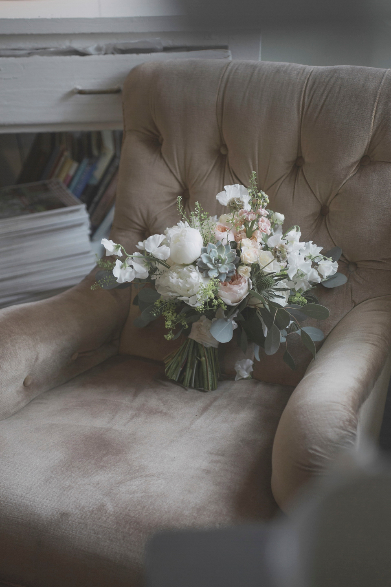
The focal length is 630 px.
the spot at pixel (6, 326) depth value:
1.122 meters
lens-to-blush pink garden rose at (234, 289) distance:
1.038 meters
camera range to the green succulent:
1.038 meters
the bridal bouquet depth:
1.051 meters
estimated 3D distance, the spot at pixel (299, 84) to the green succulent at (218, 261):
0.394 meters
